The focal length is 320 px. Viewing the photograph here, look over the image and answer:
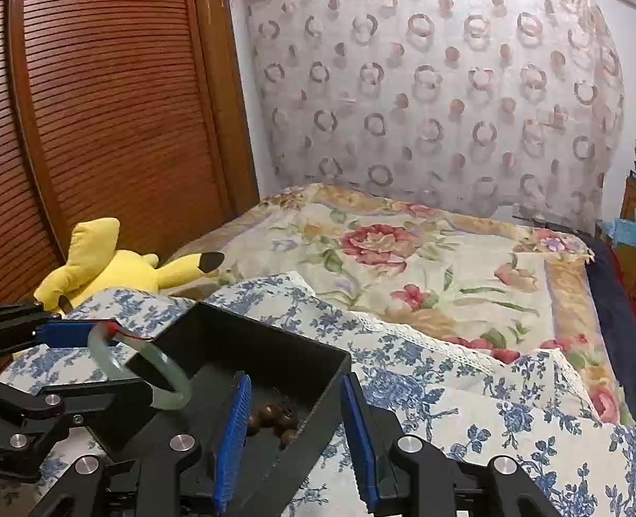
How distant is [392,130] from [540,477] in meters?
1.917

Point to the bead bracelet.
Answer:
(274, 415)

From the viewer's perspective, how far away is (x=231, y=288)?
2.375 feet

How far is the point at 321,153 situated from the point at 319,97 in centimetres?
37.7

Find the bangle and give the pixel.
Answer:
[164, 373]

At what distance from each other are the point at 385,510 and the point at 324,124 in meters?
2.105

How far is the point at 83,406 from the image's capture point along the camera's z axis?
96 millimetres

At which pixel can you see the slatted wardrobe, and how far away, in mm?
(88, 106), 681 mm

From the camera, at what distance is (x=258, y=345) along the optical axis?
211 millimetres

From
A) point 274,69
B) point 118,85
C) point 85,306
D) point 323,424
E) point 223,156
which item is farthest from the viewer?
point 274,69

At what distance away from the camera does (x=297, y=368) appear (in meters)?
0.197

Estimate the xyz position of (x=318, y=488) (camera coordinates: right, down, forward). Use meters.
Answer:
(0.002, 0.133, 0.153)

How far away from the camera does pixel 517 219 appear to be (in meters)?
1.686

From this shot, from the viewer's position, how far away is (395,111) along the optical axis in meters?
1.733

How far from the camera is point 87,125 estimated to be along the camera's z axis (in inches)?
27.32

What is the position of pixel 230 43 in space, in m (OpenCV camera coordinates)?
(-0.534, -1.451, 1.736)

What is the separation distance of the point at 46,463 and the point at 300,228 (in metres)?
1.026

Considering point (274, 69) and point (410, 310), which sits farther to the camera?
point (274, 69)

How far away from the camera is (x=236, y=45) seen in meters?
1.810

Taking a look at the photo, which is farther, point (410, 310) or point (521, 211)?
point (521, 211)
